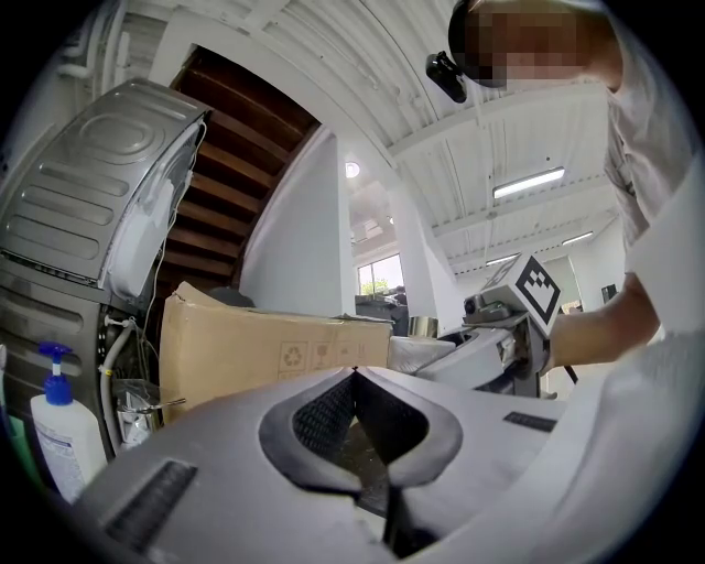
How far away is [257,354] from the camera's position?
21.5cm

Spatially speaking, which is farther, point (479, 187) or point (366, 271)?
point (366, 271)

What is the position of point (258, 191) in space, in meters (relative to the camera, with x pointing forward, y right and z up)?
(1.422, -0.948, 0.907)

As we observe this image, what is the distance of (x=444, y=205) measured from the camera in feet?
8.051

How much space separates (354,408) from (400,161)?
2.176m

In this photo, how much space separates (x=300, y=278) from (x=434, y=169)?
216.5 centimetres

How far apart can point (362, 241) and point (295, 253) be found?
8.122 feet

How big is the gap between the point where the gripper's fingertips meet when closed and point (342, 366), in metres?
0.261

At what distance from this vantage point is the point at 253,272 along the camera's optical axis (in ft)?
5.708

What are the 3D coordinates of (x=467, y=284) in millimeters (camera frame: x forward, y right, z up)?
(5012, 3916, -126)

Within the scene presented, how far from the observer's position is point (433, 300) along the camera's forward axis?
1.292 meters

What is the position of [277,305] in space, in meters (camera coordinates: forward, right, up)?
(1.175, -0.566, -0.185)

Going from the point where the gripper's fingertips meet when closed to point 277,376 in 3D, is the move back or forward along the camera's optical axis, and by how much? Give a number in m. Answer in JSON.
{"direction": "forward", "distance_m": 0.120}

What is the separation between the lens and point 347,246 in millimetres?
892

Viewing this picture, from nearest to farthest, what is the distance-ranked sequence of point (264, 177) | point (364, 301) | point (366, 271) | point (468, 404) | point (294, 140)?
point (468, 404) < point (364, 301) < point (294, 140) < point (264, 177) < point (366, 271)

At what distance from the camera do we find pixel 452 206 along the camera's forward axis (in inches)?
96.88

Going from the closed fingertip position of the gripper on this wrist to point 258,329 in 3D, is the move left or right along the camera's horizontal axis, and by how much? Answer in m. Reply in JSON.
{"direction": "left", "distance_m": 0.148}

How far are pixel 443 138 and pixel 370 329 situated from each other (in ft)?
6.646

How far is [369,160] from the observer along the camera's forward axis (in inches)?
58.15

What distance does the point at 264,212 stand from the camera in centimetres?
192.4

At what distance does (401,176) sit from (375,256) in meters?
1.832

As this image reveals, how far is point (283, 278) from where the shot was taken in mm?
1183

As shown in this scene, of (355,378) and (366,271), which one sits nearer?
(355,378)

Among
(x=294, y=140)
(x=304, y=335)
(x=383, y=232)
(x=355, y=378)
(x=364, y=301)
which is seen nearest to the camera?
(x=355, y=378)

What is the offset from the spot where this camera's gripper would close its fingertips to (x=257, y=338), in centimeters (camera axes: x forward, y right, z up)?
(10.9, -14.9, -3.2)

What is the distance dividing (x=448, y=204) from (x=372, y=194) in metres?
1.300

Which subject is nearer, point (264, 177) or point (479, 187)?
point (264, 177)
